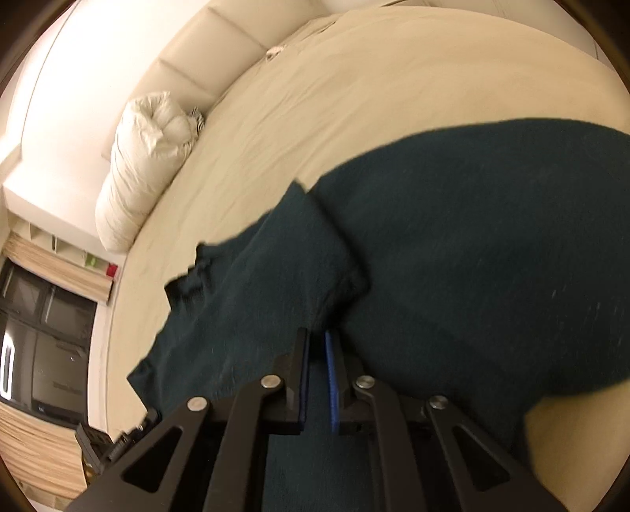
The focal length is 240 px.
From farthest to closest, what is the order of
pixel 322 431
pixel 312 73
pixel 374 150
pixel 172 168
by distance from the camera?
pixel 172 168 → pixel 312 73 → pixel 374 150 → pixel 322 431

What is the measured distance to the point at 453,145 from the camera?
0.349ft

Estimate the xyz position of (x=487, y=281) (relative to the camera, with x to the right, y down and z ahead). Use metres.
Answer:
(0.067, 0.004, 0.076)

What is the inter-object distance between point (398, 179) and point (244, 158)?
305 mm

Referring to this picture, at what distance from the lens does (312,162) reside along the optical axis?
0.211 metres

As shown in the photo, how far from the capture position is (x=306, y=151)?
22.8cm

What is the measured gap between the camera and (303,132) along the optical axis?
25.0 centimetres

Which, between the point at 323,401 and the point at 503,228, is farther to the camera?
the point at 323,401

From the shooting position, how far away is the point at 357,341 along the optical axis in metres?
0.110

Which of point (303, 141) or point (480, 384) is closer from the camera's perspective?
point (480, 384)

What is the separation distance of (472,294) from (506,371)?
1.32 inches

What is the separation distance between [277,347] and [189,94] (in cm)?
172.4

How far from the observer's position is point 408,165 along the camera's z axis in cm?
12.3

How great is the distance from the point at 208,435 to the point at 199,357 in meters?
0.172

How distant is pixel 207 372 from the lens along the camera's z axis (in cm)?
18.8

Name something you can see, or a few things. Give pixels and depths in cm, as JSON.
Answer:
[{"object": "dark green knit garment", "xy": [472, 255], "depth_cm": 8.2}]

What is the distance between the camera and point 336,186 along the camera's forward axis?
0.157 m

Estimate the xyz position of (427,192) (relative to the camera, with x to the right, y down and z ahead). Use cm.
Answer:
(5.7, -4.0, 10.9)
